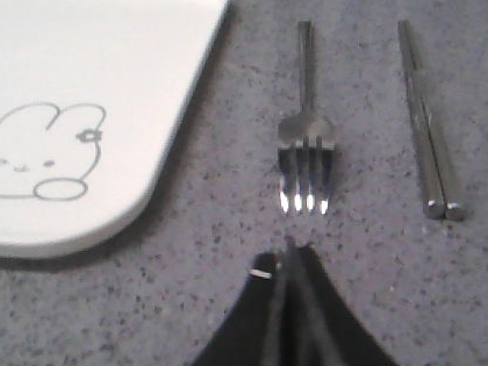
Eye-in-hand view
**Question:** If a spotlight crossed the photo starting at the right edge, would it light the slim silver utensil handle at column 435, row 205 after or before lighting the centre?
**Answer:** before

**Question:** If the slim silver utensil handle at column 435, row 205 slid sideways at a constant speed, which way, left or right, would get it out of the photo later?
**Answer:** left

**Question:** If you rotated this photo by 180 degrees, would the fork at column 306, row 134 be the higher of the two, compared with the slim silver utensil handle at column 435, row 205?
**Answer:** no

